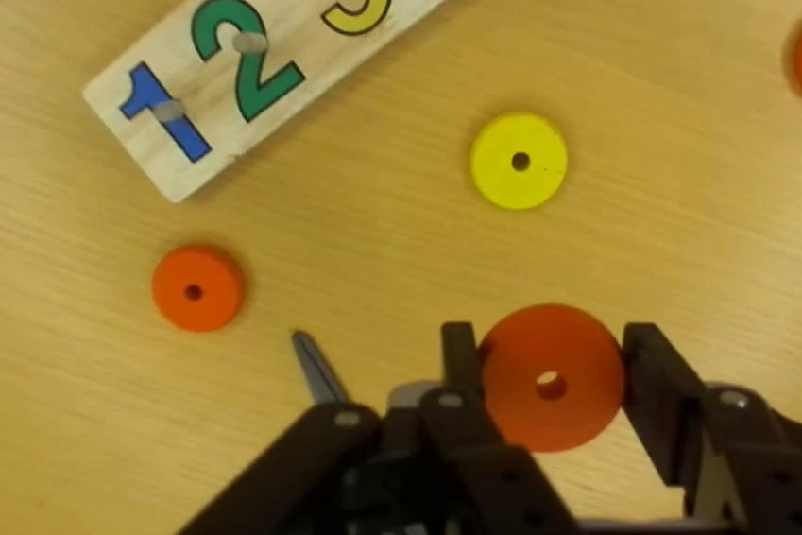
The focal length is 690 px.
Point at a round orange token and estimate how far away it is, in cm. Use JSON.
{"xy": [198, 276], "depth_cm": 28.0}
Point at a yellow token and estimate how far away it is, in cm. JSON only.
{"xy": [518, 158], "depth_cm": 26.5}
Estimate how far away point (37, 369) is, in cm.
30.6
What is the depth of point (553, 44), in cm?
25.7
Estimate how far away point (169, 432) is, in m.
0.31
